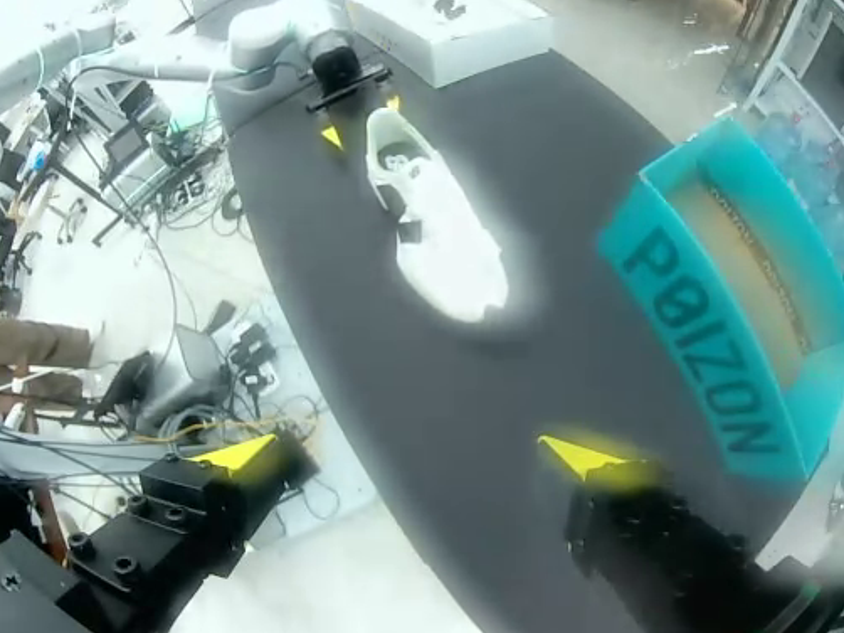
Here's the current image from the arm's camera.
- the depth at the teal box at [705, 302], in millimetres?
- 276 millimetres
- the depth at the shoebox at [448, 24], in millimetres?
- 518 millimetres
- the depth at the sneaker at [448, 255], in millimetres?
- 375 millimetres
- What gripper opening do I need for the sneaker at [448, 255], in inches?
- 3.5 inches
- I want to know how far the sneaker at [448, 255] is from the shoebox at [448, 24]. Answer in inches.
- 20.5 inches
